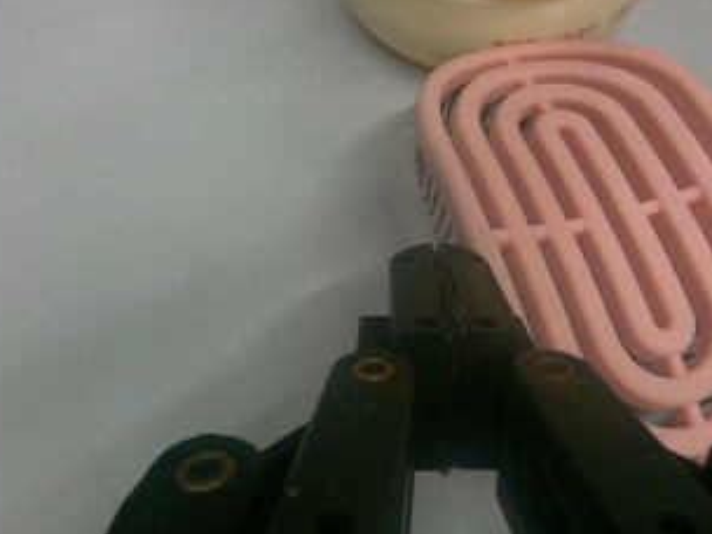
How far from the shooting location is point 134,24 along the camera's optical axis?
0.176 metres

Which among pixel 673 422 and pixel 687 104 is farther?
pixel 687 104

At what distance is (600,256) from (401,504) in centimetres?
6.6

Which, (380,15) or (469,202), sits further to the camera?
(380,15)

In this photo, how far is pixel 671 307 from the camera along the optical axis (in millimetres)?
90

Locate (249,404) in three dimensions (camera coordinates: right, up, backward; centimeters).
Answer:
(-2.6, -3.4, -12.5)

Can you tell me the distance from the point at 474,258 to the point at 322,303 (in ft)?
0.168

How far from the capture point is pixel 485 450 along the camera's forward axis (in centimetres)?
7.9

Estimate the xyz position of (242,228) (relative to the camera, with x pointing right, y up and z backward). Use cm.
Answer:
(-3.1, 1.1, -14.4)

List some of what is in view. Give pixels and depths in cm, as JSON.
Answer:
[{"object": "pink brush", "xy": [640, 247], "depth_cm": 9.4}]

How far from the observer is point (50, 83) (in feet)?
0.550

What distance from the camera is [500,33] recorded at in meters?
0.128

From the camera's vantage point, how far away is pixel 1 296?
5.50 inches

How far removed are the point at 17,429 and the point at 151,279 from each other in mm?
47

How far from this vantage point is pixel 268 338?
13.1cm

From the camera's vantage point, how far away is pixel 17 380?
13.1 cm

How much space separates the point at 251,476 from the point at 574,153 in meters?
0.095

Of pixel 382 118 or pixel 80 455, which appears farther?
pixel 382 118
